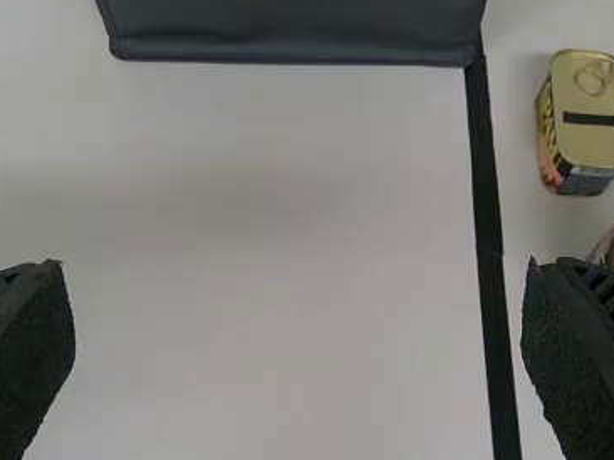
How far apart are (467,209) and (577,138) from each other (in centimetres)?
9.2

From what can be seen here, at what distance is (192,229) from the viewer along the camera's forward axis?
1.593 ft

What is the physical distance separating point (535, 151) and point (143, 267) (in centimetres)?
30.7

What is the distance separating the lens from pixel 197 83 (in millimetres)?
540

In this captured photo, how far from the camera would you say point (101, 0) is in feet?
1.66

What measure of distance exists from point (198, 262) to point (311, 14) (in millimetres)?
206

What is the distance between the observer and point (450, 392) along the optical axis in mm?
428

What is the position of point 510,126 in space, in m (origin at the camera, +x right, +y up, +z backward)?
(0.161, 0.082, -0.513)

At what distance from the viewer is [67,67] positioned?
0.55 m

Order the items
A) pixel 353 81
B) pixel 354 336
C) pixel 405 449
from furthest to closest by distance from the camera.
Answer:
pixel 353 81, pixel 354 336, pixel 405 449

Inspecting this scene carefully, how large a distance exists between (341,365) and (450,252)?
113mm

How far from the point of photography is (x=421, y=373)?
43.4cm

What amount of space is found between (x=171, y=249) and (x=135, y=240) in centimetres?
2.8

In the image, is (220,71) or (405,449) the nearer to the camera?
(405,449)

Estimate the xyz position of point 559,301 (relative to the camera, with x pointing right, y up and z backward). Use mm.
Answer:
(37, -11, -95)

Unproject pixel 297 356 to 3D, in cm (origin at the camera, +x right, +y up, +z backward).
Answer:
(-0.6, -8.5, -44.2)

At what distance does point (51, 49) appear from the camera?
0.56m

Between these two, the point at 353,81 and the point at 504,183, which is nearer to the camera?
the point at 504,183

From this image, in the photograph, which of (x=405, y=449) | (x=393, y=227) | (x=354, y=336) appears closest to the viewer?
(x=405, y=449)

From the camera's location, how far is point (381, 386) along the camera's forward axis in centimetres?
43.2

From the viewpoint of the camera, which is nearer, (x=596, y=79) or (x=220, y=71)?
(x=596, y=79)

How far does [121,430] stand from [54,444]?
0.04 m

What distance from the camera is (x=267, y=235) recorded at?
0.48m
